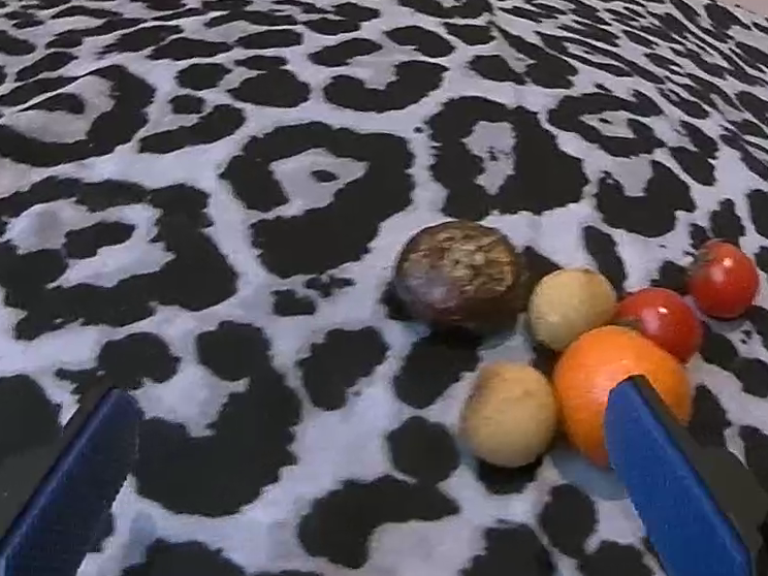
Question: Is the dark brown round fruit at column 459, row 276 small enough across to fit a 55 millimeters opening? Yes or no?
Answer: Yes

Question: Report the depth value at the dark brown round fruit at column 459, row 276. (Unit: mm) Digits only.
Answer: 182

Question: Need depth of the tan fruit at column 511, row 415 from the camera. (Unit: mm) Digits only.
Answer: 147

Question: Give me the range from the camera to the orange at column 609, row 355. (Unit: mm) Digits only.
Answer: 149

